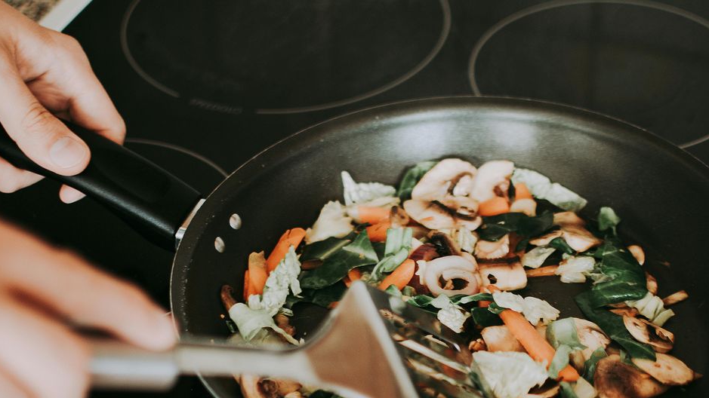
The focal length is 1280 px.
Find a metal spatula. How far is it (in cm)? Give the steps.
Position in the image: (346, 366)
Edges: (94, 346), (479, 381)
Span in pixels = √((479 − 94)² + (381 − 346)²) = 387 px
Physical span ≈ 16.2 cm
Depth = focal length × physical span ÷ span in pixels = 1280 × 16.2 ÷ 387 = 53.6 cm
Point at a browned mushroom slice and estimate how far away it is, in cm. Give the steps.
Position in the image: (624, 385)
Edges: (593, 377), (663, 392)
Span in pixels = √((663 − 593)² + (392 − 377)²) = 72 px
Physical span ≈ 3.3 cm
Depth = focal length × physical span ÷ span in pixels = 1280 × 3.3 ÷ 72 = 58.7 cm
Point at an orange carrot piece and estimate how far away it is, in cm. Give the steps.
Position in the image: (534, 343)
Edges: (501, 312), (576, 381)
Span in pixels = √((576 − 501)² + (381 − 312)²) = 102 px
Physical span ≈ 4.8 cm
Depth = focal length × physical span ÷ span in pixels = 1280 × 4.8 ÷ 102 = 60.2 cm
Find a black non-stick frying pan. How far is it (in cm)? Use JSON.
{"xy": [436, 130], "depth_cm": 69.2}
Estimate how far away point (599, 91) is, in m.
0.750
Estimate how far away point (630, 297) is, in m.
0.633
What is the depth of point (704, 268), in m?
0.644
